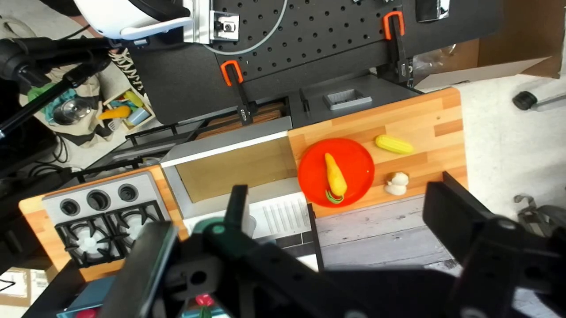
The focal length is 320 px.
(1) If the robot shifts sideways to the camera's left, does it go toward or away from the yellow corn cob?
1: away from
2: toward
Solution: 1: away from
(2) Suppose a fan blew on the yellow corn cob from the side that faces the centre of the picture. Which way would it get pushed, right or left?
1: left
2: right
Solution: 2: right
